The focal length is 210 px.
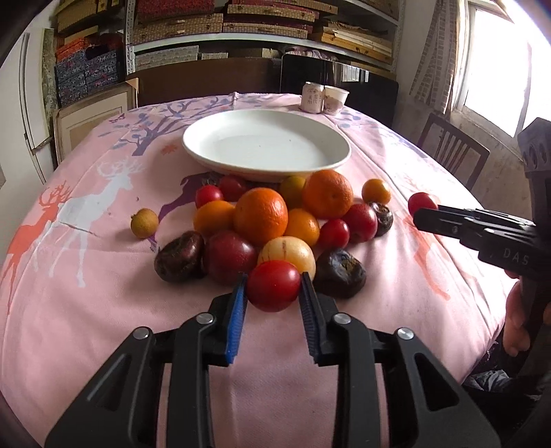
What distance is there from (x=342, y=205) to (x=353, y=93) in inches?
56.77

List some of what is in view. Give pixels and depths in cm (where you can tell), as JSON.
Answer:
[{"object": "drink can", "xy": [312, 96], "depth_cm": 51.1}, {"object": "small yellow fruit", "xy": [144, 223], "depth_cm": 17.3}, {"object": "chair", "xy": [454, 151]}, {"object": "paper cup", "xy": [335, 100], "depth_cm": 51.4}, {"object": "empty white plate", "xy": [267, 143], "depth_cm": 33.5}, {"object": "red tomato", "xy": [273, 284], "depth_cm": 10.2}]

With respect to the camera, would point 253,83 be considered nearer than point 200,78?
No

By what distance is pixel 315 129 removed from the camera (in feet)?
1.211

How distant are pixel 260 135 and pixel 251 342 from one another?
1.090 ft

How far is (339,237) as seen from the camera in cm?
17.6

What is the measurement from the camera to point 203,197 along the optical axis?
0.198 m

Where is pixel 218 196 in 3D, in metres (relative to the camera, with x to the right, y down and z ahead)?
(-0.053, -0.030, 0.203)

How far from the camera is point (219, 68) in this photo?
0.959 meters

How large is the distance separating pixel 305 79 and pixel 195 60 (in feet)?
2.259

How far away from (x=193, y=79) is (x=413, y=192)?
49.43 inches

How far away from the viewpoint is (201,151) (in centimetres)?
28.5

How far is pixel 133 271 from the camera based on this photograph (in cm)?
15.4

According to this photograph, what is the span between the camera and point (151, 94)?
0.915 m

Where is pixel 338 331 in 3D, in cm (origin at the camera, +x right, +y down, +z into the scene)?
(2.4, 3.9, 7.0)

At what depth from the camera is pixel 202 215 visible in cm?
17.2

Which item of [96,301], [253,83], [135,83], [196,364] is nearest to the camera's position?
[196,364]

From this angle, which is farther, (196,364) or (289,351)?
(289,351)
